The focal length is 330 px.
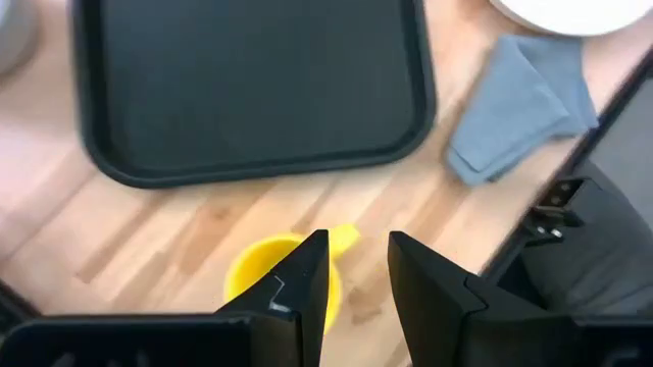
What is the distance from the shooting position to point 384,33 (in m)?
0.37

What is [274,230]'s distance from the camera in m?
0.35

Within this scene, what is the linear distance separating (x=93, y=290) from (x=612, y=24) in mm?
656

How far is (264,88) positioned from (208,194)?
12.7 cm

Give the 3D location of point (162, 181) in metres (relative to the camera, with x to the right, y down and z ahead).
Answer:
(-0.166, -0.005, 0.327)

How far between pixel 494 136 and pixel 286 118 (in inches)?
8.81

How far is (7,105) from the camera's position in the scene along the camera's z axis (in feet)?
1.03

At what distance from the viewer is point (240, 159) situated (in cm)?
34.5

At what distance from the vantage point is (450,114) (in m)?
0.38

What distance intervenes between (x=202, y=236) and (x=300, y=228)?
0.336 ft

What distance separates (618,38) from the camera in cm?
41.7

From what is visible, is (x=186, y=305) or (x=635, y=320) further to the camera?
(x=186, y=305)

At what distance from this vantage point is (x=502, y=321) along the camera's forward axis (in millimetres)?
49

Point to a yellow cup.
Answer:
[259, 274]

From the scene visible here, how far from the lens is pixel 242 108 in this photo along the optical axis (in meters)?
0.35

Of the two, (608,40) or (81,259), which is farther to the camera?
(608,40)

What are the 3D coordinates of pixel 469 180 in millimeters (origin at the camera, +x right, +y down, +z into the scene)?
(156, -6, 367)

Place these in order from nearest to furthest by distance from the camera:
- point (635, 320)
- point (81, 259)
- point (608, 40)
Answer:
1. point (635, 320)
2. point (81, 259)
3. point (608, 40)
